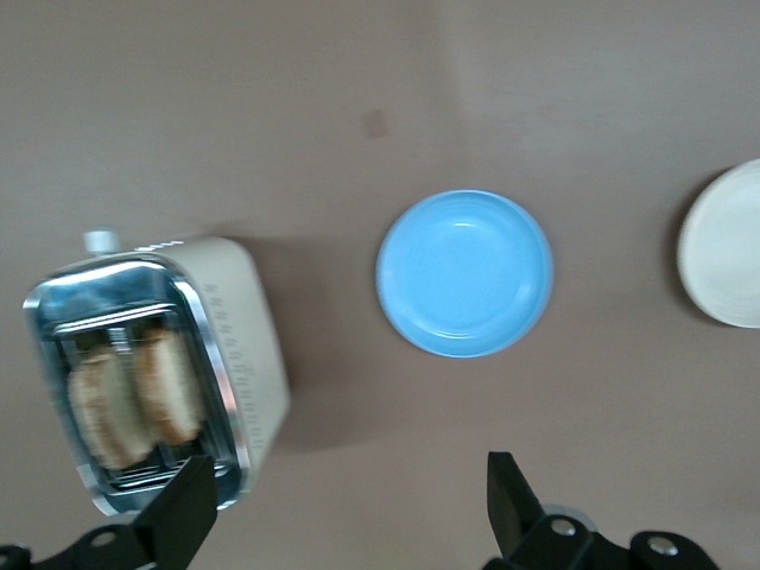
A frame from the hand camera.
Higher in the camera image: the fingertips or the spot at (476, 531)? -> In the camera image, the fingertips appear higher than the spot at (476, 531).
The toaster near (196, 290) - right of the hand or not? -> Nope
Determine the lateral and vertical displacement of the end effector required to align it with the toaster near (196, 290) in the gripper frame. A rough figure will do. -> You'd move 15 cm left and 4 cm up.
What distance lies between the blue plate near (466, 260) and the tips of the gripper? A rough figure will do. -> Around 41 cm, I'd say.
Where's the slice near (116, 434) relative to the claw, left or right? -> Looks like left.
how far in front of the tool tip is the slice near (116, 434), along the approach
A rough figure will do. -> Close to 20 cm.
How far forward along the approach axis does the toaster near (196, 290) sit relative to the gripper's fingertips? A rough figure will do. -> Around 23 cm to go.
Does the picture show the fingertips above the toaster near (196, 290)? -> Nope.
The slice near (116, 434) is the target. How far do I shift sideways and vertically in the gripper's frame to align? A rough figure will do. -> The gripper should go 20 cm left and 7 cm down.
